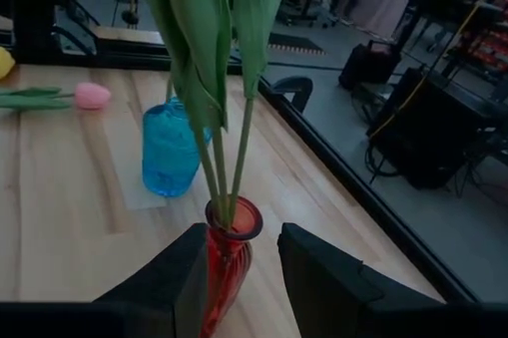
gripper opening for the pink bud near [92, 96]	4.4cm
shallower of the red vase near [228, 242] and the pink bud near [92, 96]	the red vase
